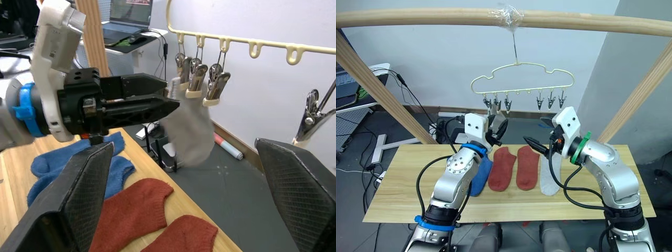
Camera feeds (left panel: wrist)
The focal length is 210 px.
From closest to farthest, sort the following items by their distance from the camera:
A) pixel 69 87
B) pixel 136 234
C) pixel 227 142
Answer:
pixel 69 87 → pixel 136 234 → pixel 227 142

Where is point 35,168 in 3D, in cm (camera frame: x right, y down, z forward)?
(-24.3, 8.2, 37.2)

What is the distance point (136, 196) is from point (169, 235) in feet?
0.268

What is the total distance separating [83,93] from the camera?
171 mm

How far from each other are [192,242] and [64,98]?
248 mm

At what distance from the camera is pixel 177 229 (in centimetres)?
29.9

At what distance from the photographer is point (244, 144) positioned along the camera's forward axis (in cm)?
122.2

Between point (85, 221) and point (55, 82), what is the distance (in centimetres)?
12.9

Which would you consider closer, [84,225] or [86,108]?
[84,225]

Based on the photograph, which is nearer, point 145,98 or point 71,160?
point 71,160

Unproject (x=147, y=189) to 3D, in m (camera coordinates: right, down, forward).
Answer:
(-0.036, 0.112, 0.351)

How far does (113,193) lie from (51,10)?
0.929 ft

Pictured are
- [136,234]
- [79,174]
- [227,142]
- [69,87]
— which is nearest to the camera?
[79,174]

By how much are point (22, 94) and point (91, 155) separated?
0.137 meters

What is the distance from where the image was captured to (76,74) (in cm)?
18.6

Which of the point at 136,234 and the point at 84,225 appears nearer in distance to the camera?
the point at 84,225

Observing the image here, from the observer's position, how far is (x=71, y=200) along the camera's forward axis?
0.199 feet

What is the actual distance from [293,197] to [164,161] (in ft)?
3.557

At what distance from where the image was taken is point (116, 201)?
33.2 centimetres

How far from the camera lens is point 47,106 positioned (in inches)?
6.45

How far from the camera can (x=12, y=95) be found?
0.554 feet

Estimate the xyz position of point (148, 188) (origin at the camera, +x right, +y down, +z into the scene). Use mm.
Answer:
(-34, 111, 354)

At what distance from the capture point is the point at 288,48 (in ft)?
0.563
